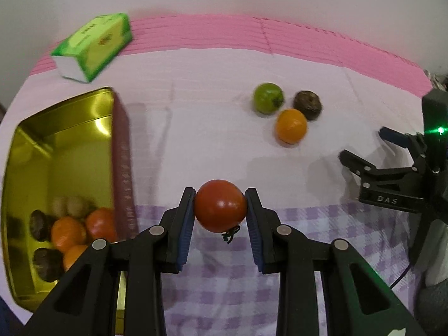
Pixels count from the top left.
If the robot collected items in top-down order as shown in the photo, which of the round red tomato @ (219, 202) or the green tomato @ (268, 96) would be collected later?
the round red tomato
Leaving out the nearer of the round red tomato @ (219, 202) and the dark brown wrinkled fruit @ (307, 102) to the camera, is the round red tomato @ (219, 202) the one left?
no
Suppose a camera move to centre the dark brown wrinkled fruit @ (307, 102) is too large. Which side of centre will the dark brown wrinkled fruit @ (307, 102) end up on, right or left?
left
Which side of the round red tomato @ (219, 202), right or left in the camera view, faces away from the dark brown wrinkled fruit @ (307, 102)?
left
